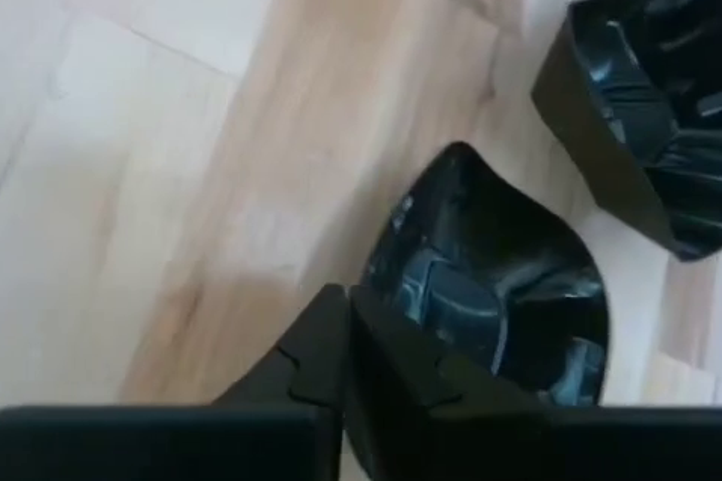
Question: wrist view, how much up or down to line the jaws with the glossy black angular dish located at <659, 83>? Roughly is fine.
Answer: Up: 4 cm

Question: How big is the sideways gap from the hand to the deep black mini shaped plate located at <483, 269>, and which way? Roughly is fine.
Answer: Right: 4 cm

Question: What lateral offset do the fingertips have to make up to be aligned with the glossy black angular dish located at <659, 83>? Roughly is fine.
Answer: Right: 10 cm

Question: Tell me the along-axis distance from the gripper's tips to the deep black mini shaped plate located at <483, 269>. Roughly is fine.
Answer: 2 cm

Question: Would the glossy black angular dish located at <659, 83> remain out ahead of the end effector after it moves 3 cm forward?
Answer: Yes

